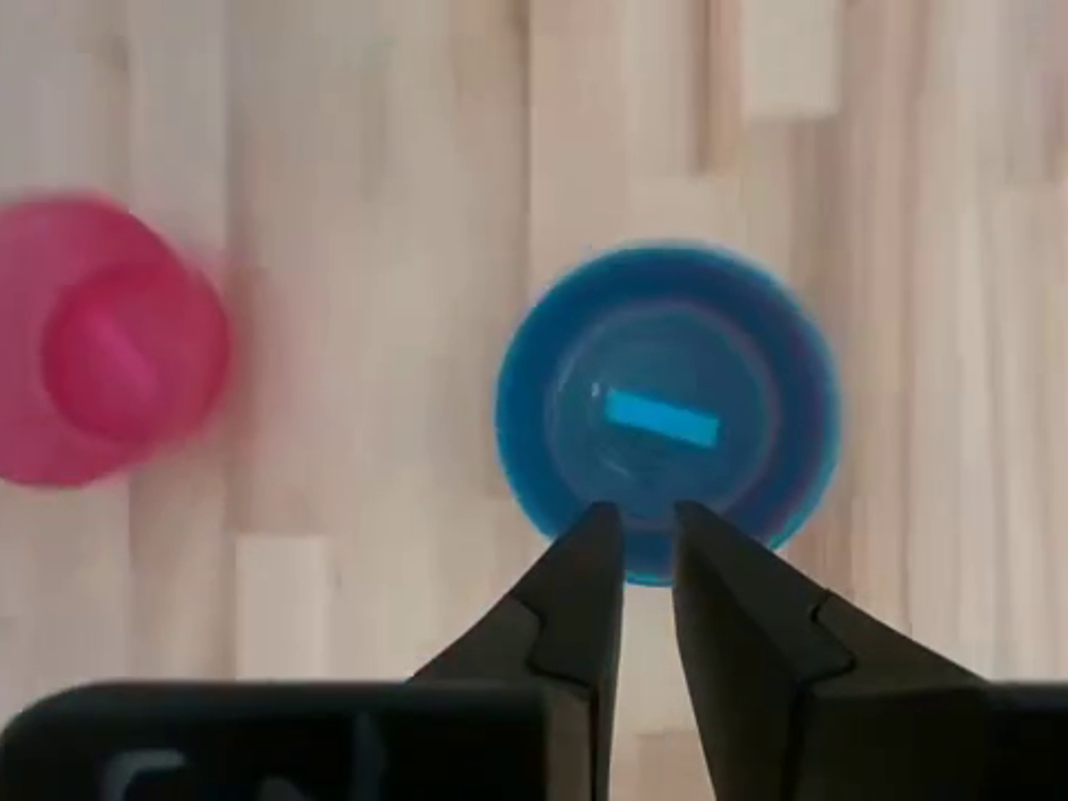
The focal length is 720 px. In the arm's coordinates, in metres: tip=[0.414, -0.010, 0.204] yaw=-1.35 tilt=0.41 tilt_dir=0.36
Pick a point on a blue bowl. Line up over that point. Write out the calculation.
Blue bowl: at (664, 412)
Going straight down, the gripper lands at: (641, 473)
Gap right in the image ≈ 0.009 m
Gap up in the image ≈ 0.025 m
Image right, in the arm's axes = (cos(yaw), sin(yaw)) = (cos(-1.35), sin(-1.35)) = (0.219, -0.976)
Image up, in the arm's axes = (-sin(yaw), cos(yaw)) = (0.976, 0.219)
Move = gap right × image right + gap up × image up = 0.009 × (0.219, -0.976) + 0.025 × (0.976, 0.219) = (0.026, -0.003) m
Target = tip + move = (0.414, -0.010) + (0.026, -0.003) = (0.440, -0.013) m
Length of the move = √(0.026² + (-0.003)²) = 0.026 m
Lined up already (within 0.02 m)? 0.026 ≥ 0.02, so no
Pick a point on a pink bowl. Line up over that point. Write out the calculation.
Pink bowl: at (70, 341)
Going straight down, the gripper lands at: (641, 473)
Gap right in the image ≈ -0.259 m
Gap up in the image ≈ 0.057 m
Image right, in the arm's axes = (cos(yaw), sin(yaw)) = (cos(-1.35), sin(-1.35)) = (0.219, -0.976)
Image up, in the arm's axes = (-sin(yaw), cos(yaw)) = (0.976, 0.219)
Move = gap right × image right + gap up × image up = -0.259 × (0.219, -0.976) + 0.057 × (0.976, 0.219) = (-0.001, 0.265) m
Target = tip + move = (0.414, -0.010) + (-0.001, 0.265) = (0.413, 0.255) m
Length of the move = √((-0.001)² + 0.265²) = 0.265 m
Lined up already (within 0.02 m)? 0.265 ≥ 0.02, so no
